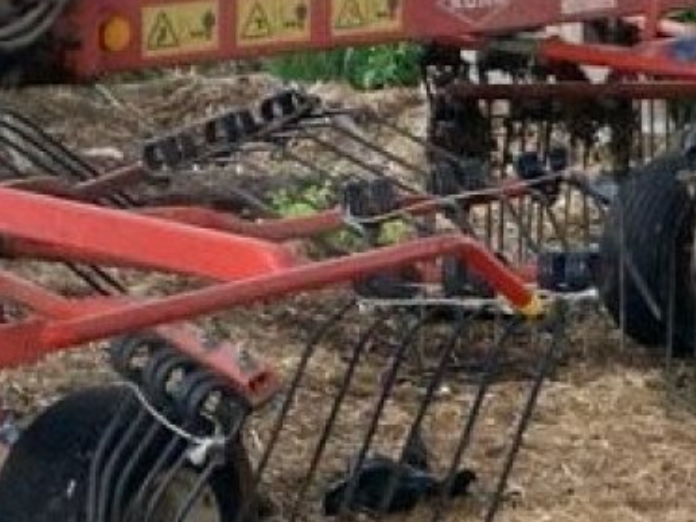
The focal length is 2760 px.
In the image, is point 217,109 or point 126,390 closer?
point 126,390

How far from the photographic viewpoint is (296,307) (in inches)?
273

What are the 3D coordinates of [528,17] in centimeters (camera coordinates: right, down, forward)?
(35, -47, 536)

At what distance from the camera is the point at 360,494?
517cm

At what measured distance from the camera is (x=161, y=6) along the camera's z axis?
4.70 metres

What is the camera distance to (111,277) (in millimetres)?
6387

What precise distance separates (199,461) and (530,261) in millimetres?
2205

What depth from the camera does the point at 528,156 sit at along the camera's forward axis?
5.87 meters

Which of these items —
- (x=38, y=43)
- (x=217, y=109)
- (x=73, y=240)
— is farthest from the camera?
(x=217, y=109)

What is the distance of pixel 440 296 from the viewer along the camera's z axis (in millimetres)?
4986

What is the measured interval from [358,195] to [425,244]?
798 mm

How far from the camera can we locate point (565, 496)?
5.42 m

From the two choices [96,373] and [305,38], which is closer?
[305,38]

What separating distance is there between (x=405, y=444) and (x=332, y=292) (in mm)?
1644

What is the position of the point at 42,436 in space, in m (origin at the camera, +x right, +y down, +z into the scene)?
(-0.48, 0.28, 4.33)

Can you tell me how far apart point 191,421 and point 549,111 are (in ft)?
8.07

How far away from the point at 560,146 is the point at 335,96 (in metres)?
2.96

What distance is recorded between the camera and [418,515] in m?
5.20

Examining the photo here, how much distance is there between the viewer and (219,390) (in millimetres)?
4083

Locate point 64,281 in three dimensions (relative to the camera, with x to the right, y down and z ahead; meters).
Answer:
(-0.73, 0.05, 7.09)

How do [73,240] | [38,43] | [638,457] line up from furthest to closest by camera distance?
[638,457] > [38,43] > [73,240]

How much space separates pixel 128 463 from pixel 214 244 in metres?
0.42

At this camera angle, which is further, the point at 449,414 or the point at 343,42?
the point at 449,414
